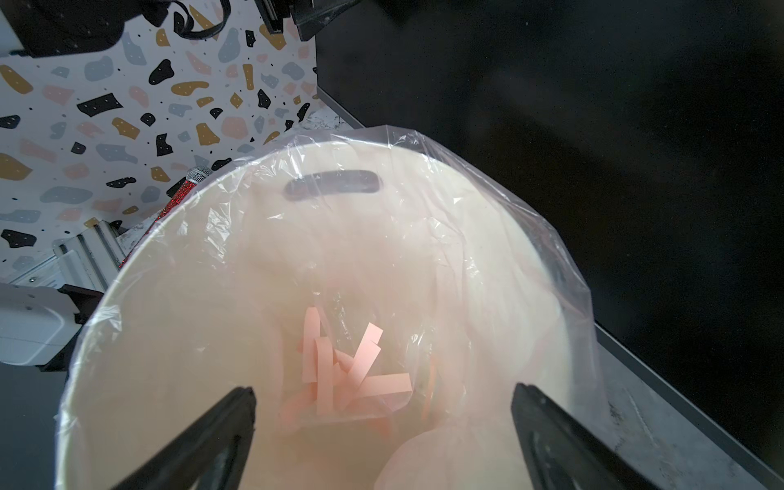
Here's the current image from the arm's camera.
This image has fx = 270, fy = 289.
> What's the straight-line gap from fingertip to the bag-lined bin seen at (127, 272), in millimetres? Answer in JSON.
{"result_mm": 173}
